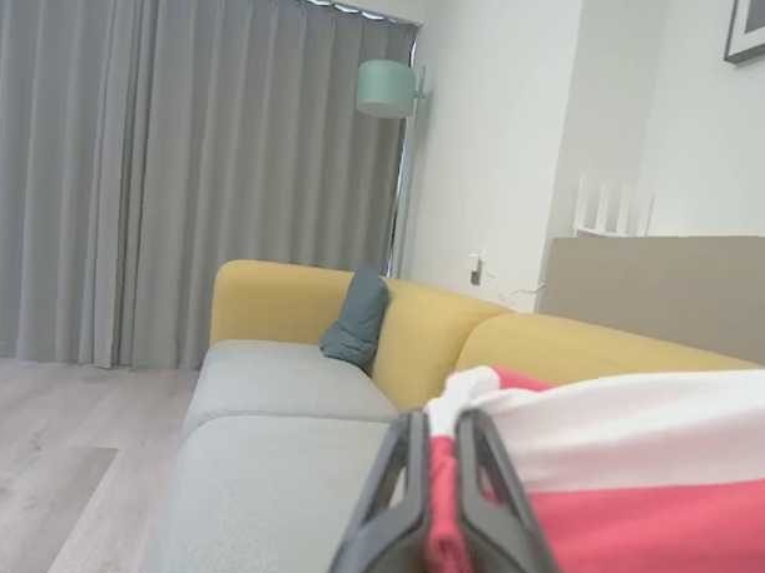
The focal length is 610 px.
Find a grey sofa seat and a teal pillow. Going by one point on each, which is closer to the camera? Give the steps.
Grey sofa seat: at (257, 390), depth ≈ 167.5 cm
Teal pillow: at (352, 334), depth ≈ 232.1 cm
Compare the depths: 167.5 < 232.1
Closer to the camera: grey sofa seat
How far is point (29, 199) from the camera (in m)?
2.992
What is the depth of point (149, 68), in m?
3.083
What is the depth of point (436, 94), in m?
3.013
